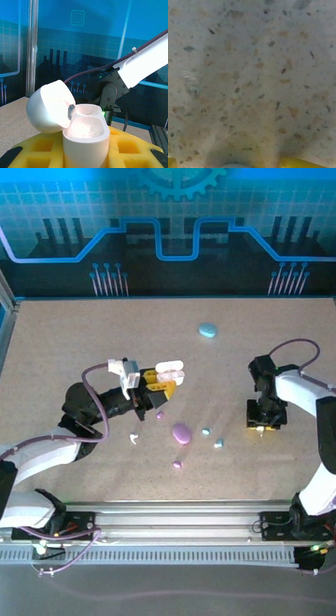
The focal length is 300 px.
Query: Taking 4 centimeters as the threshold, is the spot at (x=322, y=76) beyond it from the camera? True or false?
Result: True
Query: The spot at (x=274, y=105) is how far from the spot at (x=325, y=14)?
Result: 2.8 centimeters
Query: i need the depth for the spot at (x=316, y=85)
Result: 8.3 centimeters
Query: What is the depth value of the spot at (x=289, y=71)?
Result: 8.0 centimeters
Query: How far into the scene is the spot at (x=274, y=105), counting from the camera?
Result: 8.5 centimeters
Query: So how far away from us is the spot at (x=210, y=166) in this picture?
Result: 9.4 centimeters
Query: How far from the camera would you say the spot at (x=325, y=14) is?
Result: 7.3 centimeters
Query: how far between the spot at (x=246, y=65) and the spot at (x=289, y=71)
Result: 1.2 centimeters
